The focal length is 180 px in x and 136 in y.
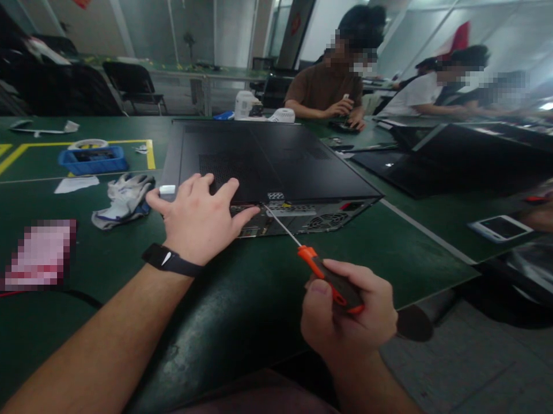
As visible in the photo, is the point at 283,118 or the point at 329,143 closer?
the point at 283,118

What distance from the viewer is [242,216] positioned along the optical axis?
0.837 ft

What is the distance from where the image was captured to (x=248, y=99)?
851mm

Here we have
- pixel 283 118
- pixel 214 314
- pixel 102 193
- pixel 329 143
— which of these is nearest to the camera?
pixel 214 314

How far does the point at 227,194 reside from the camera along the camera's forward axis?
23.0 cm

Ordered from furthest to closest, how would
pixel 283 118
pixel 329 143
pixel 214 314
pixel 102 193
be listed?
1. pixel 329 143
2. pixel 283 118
3. pixel 102 193
4. pixel 214 314

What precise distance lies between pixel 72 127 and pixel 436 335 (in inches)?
79.63

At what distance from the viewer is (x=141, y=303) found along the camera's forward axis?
5.62 inches

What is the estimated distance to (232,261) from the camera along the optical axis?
13.56 inches

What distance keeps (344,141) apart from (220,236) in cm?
95.8

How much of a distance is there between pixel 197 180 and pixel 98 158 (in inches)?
19.49

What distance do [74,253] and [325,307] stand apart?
0.44 metres

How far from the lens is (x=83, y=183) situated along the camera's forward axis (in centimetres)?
39.2

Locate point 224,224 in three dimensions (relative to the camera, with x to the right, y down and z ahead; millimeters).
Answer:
(-63, 28, 208)

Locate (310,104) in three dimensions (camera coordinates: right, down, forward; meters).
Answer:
(0.190, -0.845, 1.198)

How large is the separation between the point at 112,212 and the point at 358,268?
1.510ft

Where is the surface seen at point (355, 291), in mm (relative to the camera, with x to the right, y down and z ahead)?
(65, 98, 176)

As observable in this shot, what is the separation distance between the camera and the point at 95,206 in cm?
34.1

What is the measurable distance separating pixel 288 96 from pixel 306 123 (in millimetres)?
306

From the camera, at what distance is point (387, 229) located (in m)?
0.52

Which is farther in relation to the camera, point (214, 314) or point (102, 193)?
point (102, 193)

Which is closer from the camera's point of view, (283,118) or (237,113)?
(283,118)

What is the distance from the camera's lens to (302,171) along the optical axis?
868 millimetres
